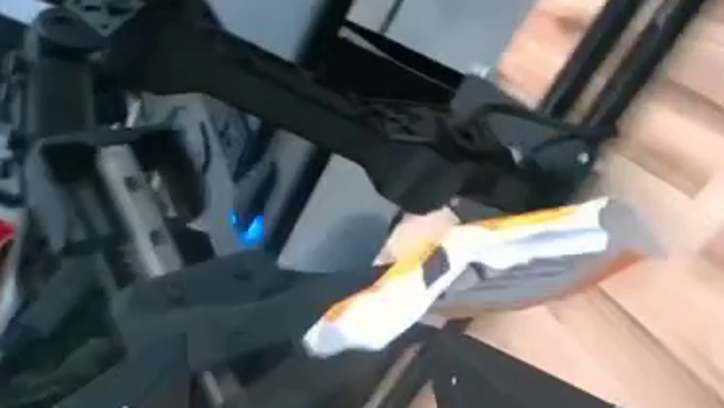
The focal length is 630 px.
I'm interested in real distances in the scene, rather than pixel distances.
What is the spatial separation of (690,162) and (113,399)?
1.731 ft

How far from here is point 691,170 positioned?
0.52 metres

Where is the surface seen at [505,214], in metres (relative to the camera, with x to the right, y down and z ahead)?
(0.127, 0.011, 0.604)

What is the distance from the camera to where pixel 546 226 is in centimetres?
11.9

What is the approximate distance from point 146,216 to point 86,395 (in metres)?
0.13

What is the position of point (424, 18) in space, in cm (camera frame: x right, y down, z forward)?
(20.9, -66.3, 238.5)

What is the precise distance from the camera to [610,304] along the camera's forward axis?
1.751ft

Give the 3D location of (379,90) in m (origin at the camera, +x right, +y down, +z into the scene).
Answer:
(0.020, -0.163, 0.942)

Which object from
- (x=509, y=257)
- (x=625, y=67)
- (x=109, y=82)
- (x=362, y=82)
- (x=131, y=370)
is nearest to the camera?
(x=131, y=370)

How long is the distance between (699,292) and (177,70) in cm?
40.0

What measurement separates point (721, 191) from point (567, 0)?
266 mm

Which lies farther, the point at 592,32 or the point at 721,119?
the point at 592,32

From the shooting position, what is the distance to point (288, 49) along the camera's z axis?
0.87 metres

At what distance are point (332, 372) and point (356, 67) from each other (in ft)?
2.59

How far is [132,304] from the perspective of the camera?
0.536 ft

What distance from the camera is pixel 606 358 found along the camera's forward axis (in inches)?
20.55

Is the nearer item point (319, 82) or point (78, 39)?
point (78, 39)

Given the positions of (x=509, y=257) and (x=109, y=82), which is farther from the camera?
(x=109, y=82)

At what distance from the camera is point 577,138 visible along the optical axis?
57.8cm

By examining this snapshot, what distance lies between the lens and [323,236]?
0.94m

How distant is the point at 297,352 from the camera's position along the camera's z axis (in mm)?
158

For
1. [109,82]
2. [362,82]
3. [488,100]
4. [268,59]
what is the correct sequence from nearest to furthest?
1. [109,82]
2. [268,59]
3. [488,100]
4. [362,82]

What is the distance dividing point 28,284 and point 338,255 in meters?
0.67
